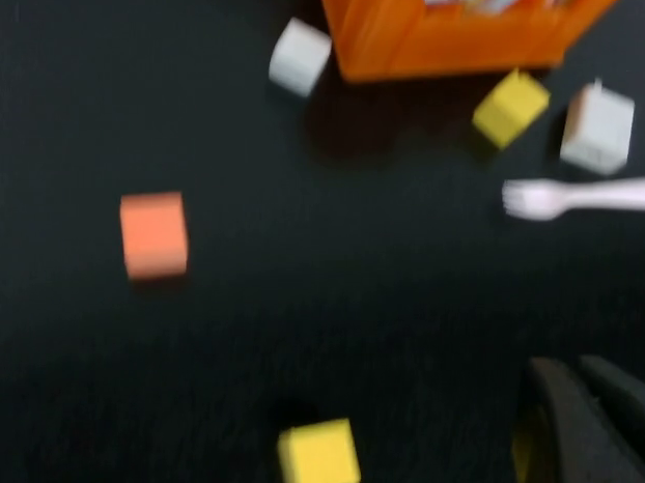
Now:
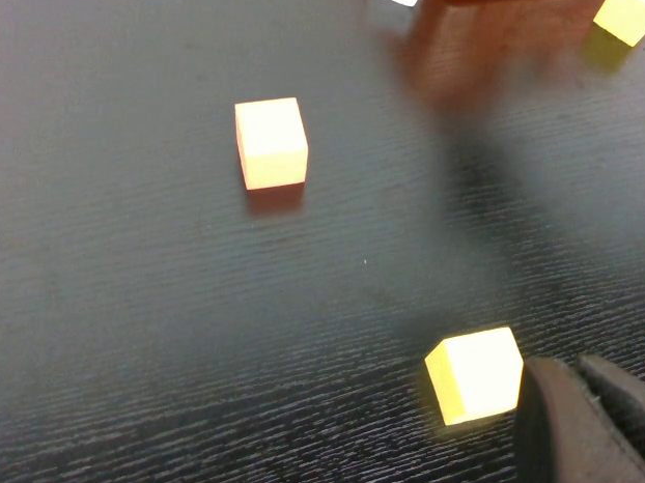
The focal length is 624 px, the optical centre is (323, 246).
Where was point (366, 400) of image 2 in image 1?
[222, 478]
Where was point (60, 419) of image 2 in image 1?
out of view
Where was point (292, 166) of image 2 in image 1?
[173, 261]
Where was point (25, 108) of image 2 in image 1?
out of view
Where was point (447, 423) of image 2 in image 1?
out of view
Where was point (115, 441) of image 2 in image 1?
out of view
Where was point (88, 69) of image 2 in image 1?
out of view
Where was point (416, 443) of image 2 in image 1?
out of view
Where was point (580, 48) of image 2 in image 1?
[454, 146]
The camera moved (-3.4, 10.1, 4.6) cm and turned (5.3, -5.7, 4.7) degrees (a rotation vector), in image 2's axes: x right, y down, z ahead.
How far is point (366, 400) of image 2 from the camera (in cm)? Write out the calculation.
In image 1: (222, 478)
Lens distortion: small
With the camera's turn undone = (222, 478) rotated by (-5.3, 5.7, -4.7) degrees = (304, 549)
Parallax in y = 549 - 400 = 149 px
Pixels from centre = 549 - 246 = 303 px
Depth = (focal length * move down - pixels from centre * move ahead) / parallax = (624 * 10.1 - 303 * 4.6) / 149 = (6302.4 - 1393.8) / 149 = 4908.6 / 149 = 32.9 cm
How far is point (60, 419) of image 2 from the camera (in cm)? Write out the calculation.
In image 1: out of view, so can't triangulate
Depth by eye ≈ 31.2 cm
